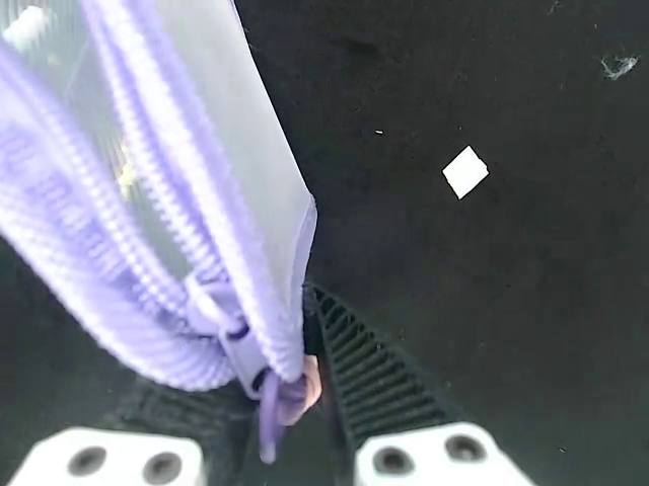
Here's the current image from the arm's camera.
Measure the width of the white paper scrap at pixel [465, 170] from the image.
around 2.5 cm

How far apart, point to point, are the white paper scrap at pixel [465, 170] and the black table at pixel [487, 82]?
around 5.2 cm

